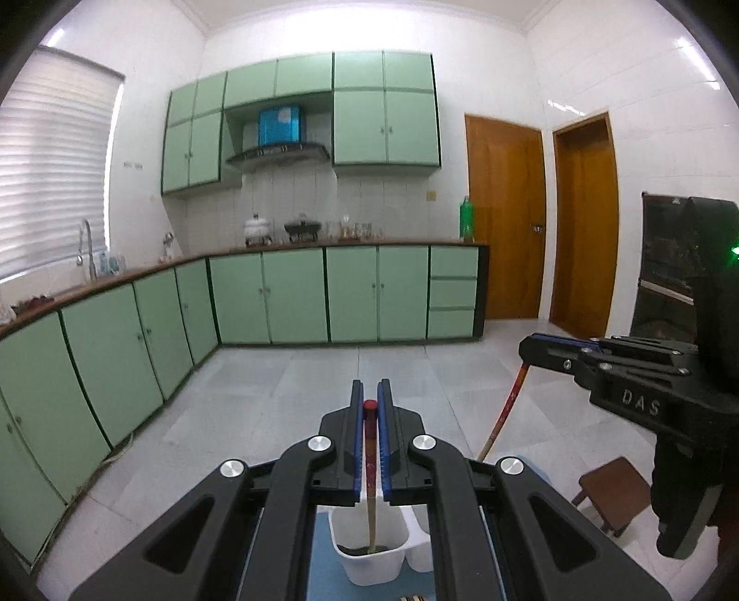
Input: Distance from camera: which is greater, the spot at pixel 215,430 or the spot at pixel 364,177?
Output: spot at pixel 364,177
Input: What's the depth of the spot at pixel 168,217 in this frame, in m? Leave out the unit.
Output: 1.94
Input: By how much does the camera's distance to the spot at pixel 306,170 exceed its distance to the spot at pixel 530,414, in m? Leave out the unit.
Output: 0.95
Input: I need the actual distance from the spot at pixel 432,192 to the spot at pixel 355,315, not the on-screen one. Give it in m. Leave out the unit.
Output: 1.27
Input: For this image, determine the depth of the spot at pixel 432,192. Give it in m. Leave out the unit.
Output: 2.25
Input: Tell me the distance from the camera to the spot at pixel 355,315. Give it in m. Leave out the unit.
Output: 2.04
